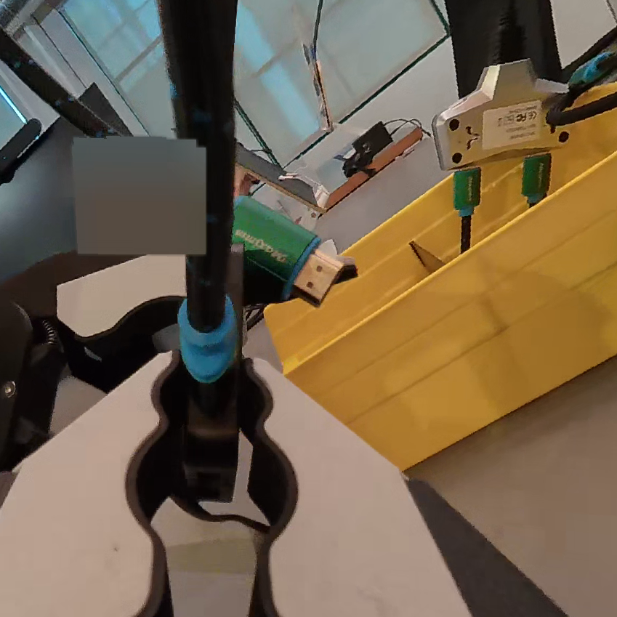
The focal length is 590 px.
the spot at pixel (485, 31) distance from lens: 1627 mm
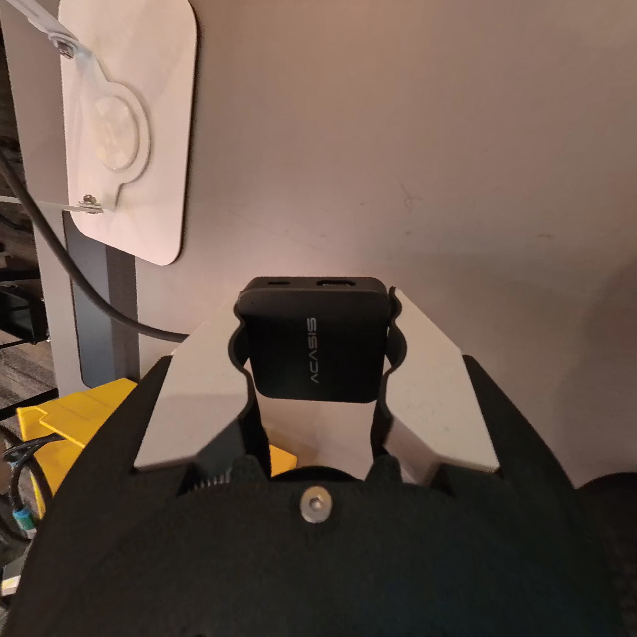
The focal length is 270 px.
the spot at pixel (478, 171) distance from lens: 180 mm
